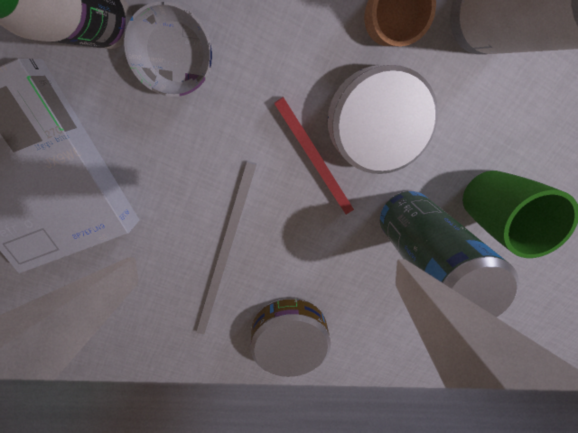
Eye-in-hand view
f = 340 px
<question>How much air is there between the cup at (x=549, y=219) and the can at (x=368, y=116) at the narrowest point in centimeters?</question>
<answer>7.2</answer>
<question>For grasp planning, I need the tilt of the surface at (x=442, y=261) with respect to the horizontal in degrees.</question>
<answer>90</answer>
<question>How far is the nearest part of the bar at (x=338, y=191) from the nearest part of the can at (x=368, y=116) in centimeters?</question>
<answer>1.5</answer>
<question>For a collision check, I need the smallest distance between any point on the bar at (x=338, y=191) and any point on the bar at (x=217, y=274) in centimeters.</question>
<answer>4.3</answer>
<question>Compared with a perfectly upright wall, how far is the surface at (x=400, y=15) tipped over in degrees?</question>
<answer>90</answer>
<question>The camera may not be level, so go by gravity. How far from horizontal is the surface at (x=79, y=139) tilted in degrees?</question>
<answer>90</answer>
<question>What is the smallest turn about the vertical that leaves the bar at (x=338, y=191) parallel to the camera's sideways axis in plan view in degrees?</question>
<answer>57</answer>
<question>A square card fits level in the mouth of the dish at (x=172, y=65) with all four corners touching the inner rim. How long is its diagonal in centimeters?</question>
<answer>5.9</answer>
